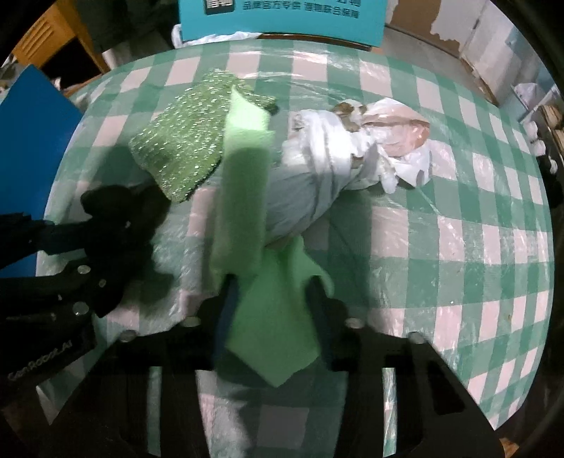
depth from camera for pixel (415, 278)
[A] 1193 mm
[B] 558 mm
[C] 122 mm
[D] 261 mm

[C] 122 mm

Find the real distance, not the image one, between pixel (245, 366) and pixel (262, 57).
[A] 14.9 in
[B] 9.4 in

[B] 9.4 in

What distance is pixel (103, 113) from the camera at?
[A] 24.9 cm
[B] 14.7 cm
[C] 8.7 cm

[B] 14.7 cm

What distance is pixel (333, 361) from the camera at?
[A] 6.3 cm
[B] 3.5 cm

[A] 6.3 cm

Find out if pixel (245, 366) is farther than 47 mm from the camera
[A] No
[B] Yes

[B] Yes

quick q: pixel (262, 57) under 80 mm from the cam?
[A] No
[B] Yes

[A] No

